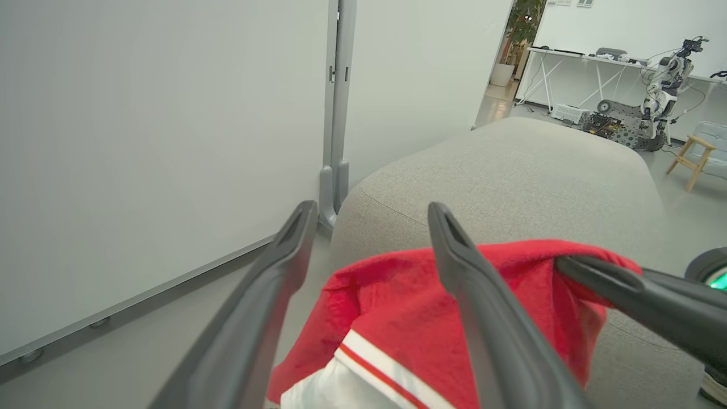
<question>The spot at pixel 369,250: more than 30 centimetres from the lens or not?</question>
<answer>Yes.</answer>
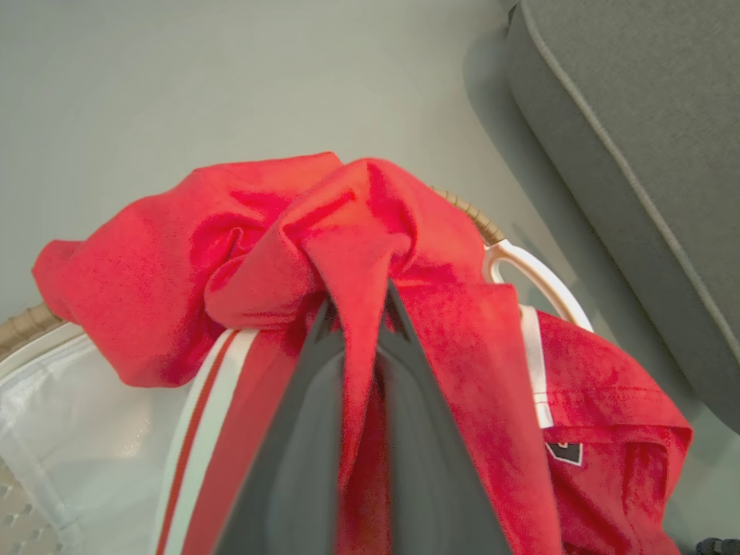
<question>The spot at pixel 203,105: more than 46 centimetres from the lens or not?</question>
<answer>No.</answer>
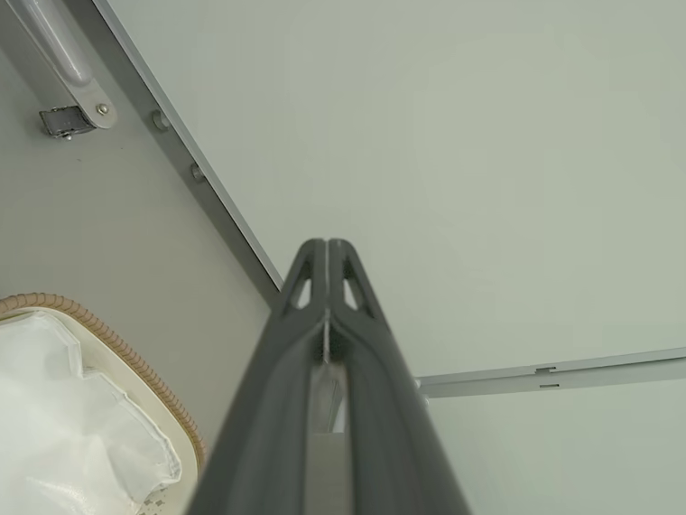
<question>The spot at pixel 417,107: more than 100 centimetres from the lens or not?</question>
<answer>No.</answer>
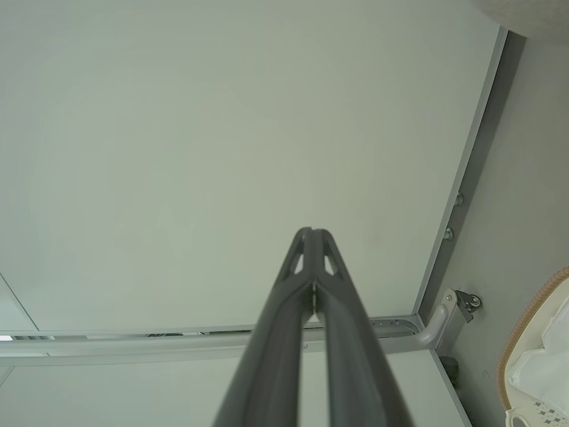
<question>The spot at pixel 208,115: more than 30 centimetres from the lens or not?</question>
<answer>Yes.</answer>
